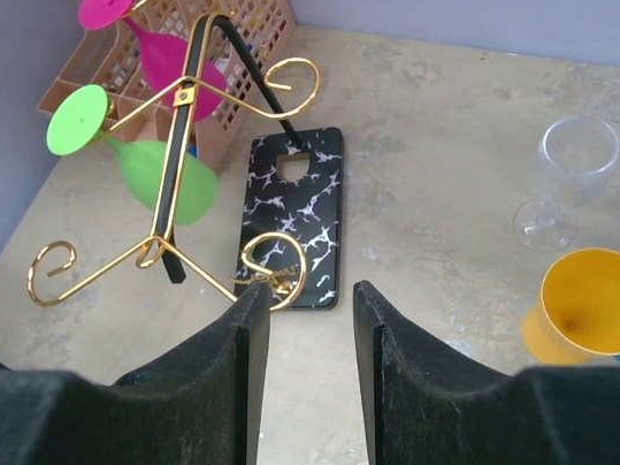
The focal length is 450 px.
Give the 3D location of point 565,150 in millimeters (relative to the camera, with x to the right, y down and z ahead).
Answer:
(223, -72, 391)

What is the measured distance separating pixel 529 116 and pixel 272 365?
46.8 centimetres

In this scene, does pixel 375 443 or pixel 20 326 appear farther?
pixel 20 326

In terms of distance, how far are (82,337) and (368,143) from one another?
511mm

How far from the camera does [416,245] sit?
1.879 feet

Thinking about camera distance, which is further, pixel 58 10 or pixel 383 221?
pixel 58 10

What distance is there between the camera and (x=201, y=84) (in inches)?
15.23

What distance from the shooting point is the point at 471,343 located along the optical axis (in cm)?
51.1

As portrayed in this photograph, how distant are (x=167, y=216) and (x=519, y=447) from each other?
0.344 m

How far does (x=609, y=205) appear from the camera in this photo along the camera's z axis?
0.523 metres

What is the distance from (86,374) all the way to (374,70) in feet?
2.033

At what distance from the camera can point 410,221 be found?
0.587m

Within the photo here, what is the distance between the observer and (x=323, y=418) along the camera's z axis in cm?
52.8

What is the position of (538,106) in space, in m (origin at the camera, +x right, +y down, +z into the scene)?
(0.304, -0.167, 0.595)

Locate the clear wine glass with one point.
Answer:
(568, 172)

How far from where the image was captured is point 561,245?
1.710 feet

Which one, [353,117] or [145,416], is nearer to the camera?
[145,416]

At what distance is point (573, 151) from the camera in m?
0.389
